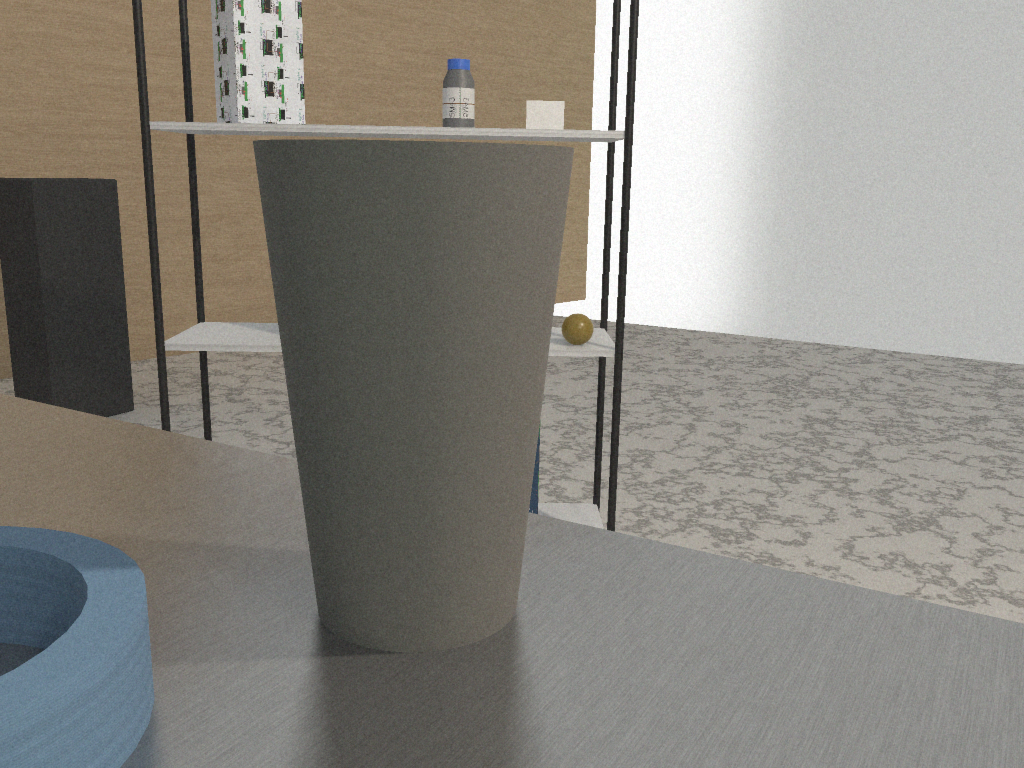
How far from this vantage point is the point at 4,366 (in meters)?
3.44

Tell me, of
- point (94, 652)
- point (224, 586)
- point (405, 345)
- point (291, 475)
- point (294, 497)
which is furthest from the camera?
point (291, 475)

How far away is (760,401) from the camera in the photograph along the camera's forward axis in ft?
10.89

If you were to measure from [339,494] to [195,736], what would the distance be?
0.181 feet

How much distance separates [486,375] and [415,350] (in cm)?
1.7

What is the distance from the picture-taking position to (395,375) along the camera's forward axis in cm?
19.0

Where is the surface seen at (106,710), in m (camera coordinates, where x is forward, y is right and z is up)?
(0.163, -0.072, -0.058)

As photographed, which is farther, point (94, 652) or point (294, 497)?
point (294, 497)

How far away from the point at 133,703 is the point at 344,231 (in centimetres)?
9.8

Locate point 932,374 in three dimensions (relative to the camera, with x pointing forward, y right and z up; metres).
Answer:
(3.829, 1.741, 0.039)

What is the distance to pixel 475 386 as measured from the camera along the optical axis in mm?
194

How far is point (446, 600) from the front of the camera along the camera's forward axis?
0.21 metres

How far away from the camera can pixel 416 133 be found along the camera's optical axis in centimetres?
115.0

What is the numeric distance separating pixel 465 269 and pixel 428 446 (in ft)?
0.13

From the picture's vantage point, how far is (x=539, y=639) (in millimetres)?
218

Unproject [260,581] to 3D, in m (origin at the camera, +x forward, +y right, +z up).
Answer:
(0.245, -0.067, -0.052)

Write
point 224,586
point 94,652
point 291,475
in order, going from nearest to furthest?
point 94,652, point 224,586, point 291,475

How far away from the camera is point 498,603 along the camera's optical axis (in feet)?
0.72

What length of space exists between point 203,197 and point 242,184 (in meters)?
0.19

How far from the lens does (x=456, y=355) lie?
0.19 m

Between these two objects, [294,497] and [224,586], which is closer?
[224,586]

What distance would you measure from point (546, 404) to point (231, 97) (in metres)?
2.15

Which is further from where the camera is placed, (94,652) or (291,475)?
(291,475)
